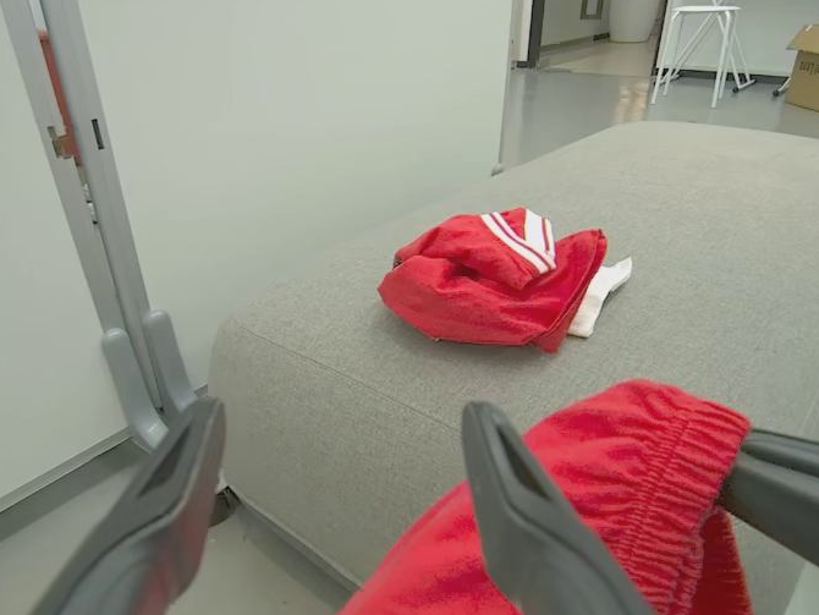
(1) What's the actual width across the red garment seen at (485, 285)?
Solution: Roughly 5.9 inches.
(2) What's the distance to the red garment seen at (485, 285) from the camera position?
Solution: That's 18.6 inches.
